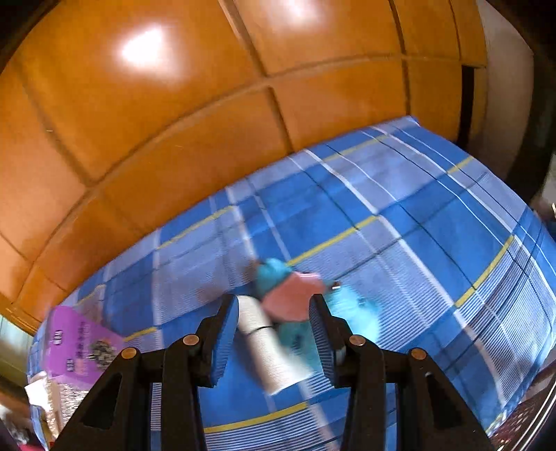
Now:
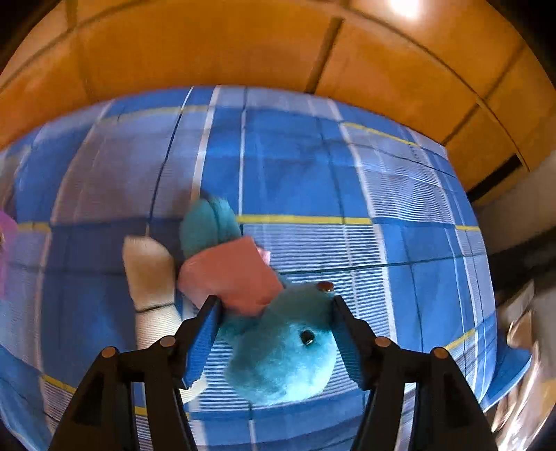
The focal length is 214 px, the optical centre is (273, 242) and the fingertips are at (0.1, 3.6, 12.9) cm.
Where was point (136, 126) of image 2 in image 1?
[190, 240]
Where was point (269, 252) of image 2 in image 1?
[317, 272]
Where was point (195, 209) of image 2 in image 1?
[259, 271]
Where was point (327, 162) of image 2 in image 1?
[326, 196]
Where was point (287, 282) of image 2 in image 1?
[340, 284]
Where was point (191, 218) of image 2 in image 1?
[260, 277]
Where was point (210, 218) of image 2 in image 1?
[269, 272]
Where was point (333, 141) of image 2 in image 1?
[323, 180]
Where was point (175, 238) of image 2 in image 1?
[255, 293]
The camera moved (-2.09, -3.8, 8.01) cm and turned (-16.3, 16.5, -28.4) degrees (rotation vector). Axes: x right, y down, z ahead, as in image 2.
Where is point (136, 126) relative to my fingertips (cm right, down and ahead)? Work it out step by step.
Same point in image 1: (190, 240)
Lens distortion: too large to triangulate
Estimated depth ≈ 19.8 cm
Right of the camera ≈ -17.3 cm
Down from the camera ≈ -14.6 cm
From the fingertips = (right, down, depth) - fingertips = (-17.3, -14.6, 19.8) - (0.1, 3.6, 12.9) = (-17.4, -18.2, 6.9) cm
Would the fingertips close on that exact spot? no
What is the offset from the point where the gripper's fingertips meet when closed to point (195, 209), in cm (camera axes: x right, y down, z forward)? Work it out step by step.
Same point in image 1: (259, 271)
Lens distortion: too large to triangulate
Estimated depth ≈ 15.1 cm
Right of the camera ≈ -5.8 cm
Down from the camera ≈ -2.5 cm
From the fingertips = (right, down, depth) - fingertips = (-5.8, -2.5, 15.1) - (0.1, 3.6, 12.9) = (-5.9, -6.1, 2.2) cm
Would the fingertips close on that exact spot? no
